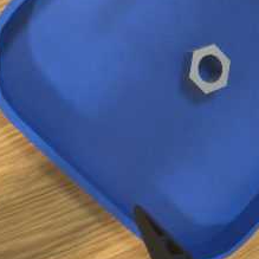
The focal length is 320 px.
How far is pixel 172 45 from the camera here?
239mm

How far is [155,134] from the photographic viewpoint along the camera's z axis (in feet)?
0.81

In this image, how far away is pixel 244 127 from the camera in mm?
268

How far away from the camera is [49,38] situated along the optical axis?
0.22 m

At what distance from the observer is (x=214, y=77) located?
0.797ft

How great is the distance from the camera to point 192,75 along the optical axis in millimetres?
229

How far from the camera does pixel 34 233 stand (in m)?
0.24
